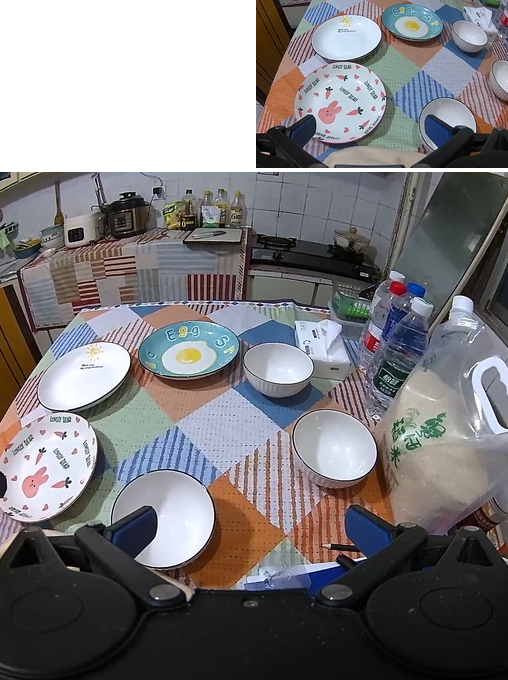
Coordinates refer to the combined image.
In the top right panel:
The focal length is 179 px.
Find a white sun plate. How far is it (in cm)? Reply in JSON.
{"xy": [346, 39], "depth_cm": 52.2}
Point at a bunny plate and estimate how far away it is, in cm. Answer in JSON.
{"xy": [340, 103], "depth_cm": 38.9}
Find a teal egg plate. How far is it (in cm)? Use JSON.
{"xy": [412, 24], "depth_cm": 56.0}
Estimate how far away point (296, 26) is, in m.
1.72
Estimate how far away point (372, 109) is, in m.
0.37
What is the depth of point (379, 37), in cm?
48.8
